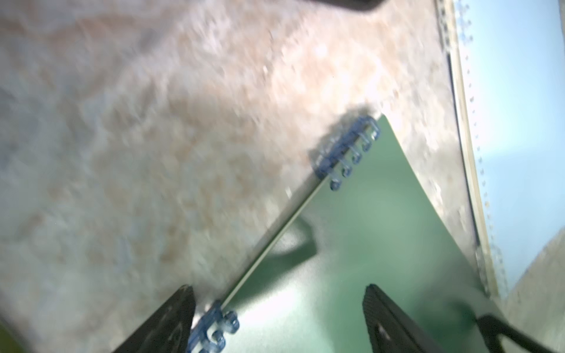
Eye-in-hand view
The depth of the spot at pixel (278, 218) is 11.0 centimetres.
In terms of distance to the camera, between the spot at pixel (159, 250) and the spot at pixel (394, 102) the larger belongs to the spot at pixel (394, 102).
The Euclidean distance from the spot at pixel (159, 250) to the spot at pixel (333, 278) measures 9.9 centimetres.
The 3D distance between the spot at pixel (394, 102) and the spot at pixel (310, 280) comes to 12.2 centimetres.
The distance from the camera to the spot at pixel (333, 278) comes out to 12.4 centimetres.
Looking through the camera, the spot at pixel (362, 310) is about 13.4 centimetres away.
